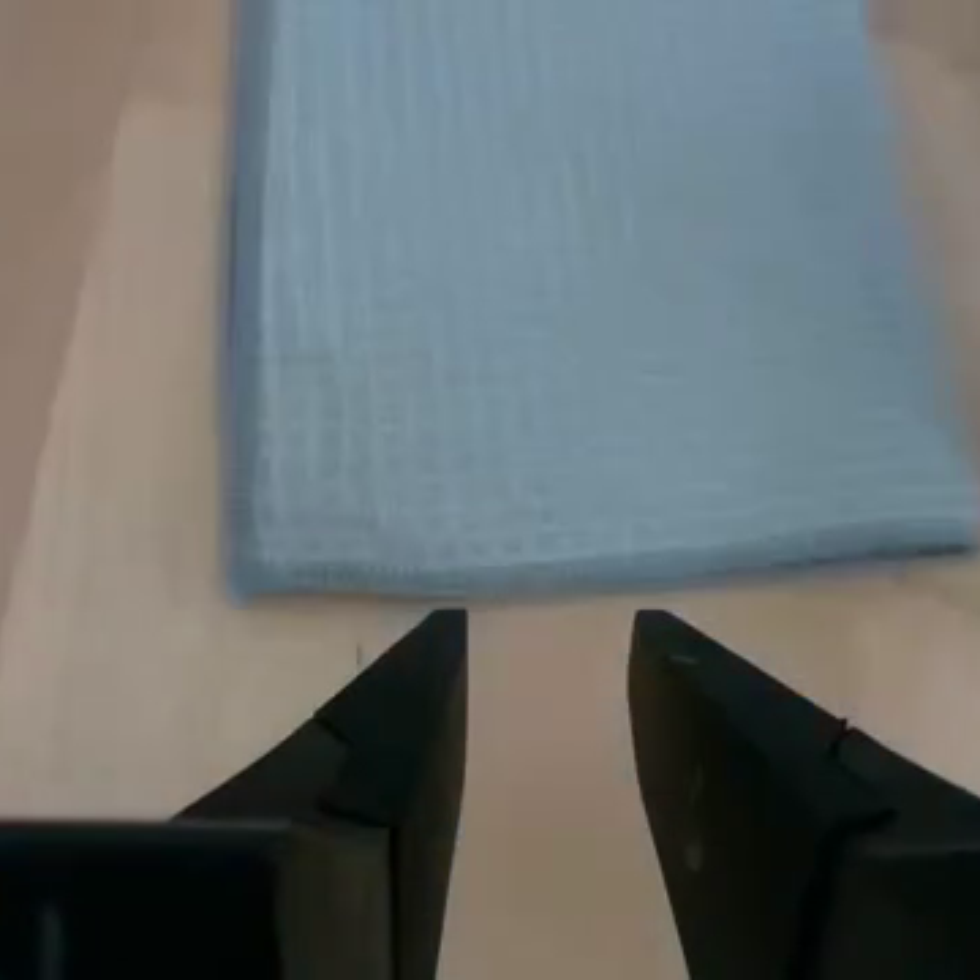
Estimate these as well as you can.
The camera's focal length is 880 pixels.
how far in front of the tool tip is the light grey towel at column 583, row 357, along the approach Roughly 116 millimeters ahead of the tips.
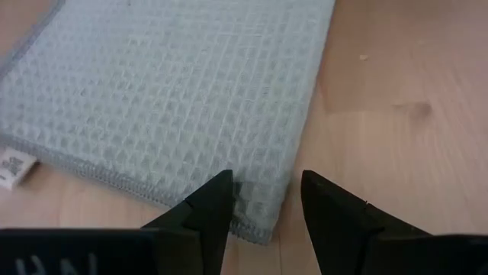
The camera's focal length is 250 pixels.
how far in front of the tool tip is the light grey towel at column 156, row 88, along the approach Roughly 38 millimeters ahead of the tips.
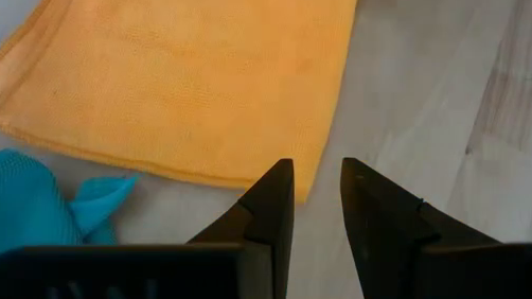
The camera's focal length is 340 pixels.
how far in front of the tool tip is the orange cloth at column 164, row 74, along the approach Roughly 117 millimeters ahead of the tips.
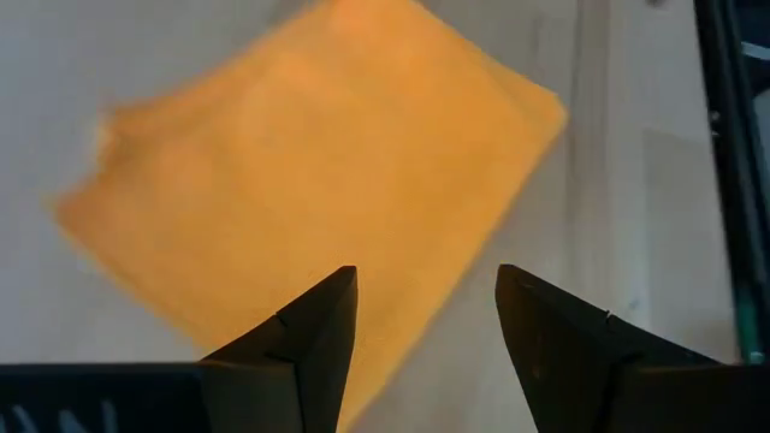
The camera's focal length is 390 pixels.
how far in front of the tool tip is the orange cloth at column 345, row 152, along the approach Roughly 99 millimeters ahead of the tips.
